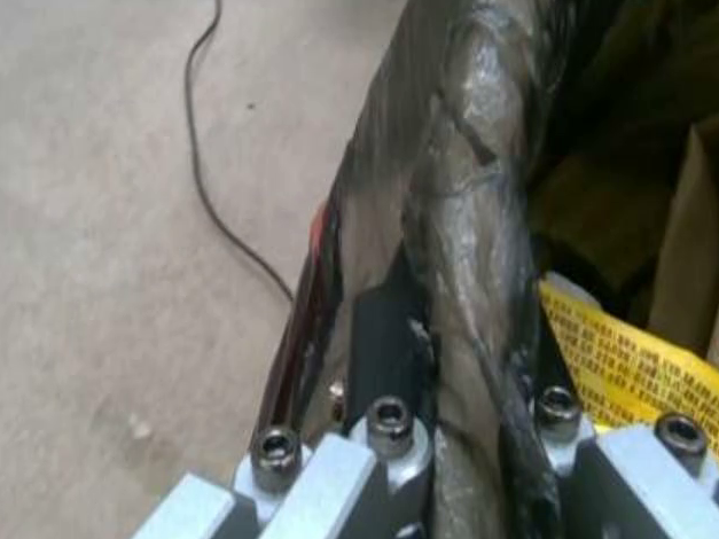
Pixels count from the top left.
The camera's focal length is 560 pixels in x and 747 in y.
From the look of it, the surface at (21, 422) is 63.6 cm from the camera.
Between the surface at (497, 194) and the surface at (141, 53), the one lying at greater depth is the surface at (141, 53).
The range from the camera to the surface at (376, 23) is 88.9 cm.
The surface at (646, 375) appears at a camera distance of 20.9 cm.
The depth of the surface at (114, 377) is 64.3 cm.
Relative to the camera, the surface at (194, 4) sits at a depth of 103.5 cm.
